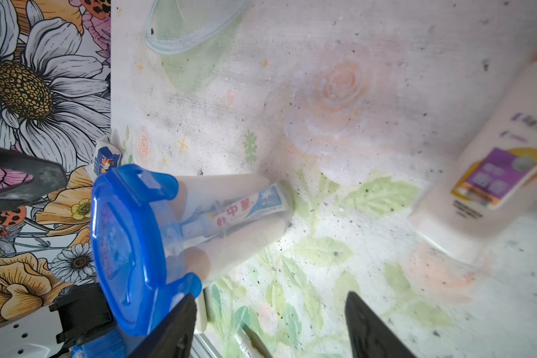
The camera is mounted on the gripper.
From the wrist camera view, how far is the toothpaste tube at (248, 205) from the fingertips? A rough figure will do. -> Around 9 cm.
